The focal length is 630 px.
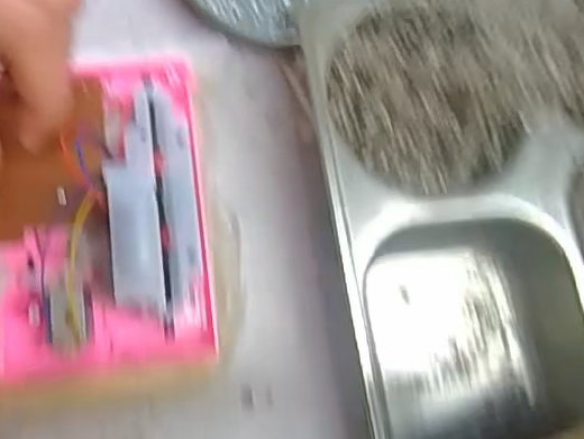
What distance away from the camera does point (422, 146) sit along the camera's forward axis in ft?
1.020

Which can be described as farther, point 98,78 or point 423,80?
point 423,80

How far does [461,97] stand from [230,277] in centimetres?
13.4

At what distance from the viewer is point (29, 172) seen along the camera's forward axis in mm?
255

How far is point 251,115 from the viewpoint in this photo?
32.5 centimetres

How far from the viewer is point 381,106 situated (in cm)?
30.7

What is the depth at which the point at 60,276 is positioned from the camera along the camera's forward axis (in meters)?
0.261

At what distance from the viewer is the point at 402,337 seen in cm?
32.3

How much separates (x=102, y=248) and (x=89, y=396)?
6.1cm

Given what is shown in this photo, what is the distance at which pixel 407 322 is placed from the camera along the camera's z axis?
0.325 meters

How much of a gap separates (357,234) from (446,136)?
0.200 ft

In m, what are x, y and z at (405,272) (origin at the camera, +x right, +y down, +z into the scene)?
(0.051, 0.023, 0.327)

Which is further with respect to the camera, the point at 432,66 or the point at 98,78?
the point at 432,66

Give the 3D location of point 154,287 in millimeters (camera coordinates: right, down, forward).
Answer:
(-54, 26, 243)

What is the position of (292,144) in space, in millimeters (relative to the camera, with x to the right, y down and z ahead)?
(-1, -41, 338)

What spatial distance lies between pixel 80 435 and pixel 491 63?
0.827 feet

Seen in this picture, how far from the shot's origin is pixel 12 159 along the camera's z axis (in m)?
0.250

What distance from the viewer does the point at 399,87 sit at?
0.307 metres

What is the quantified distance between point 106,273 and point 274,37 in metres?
0.146

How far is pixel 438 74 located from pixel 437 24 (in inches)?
1.22
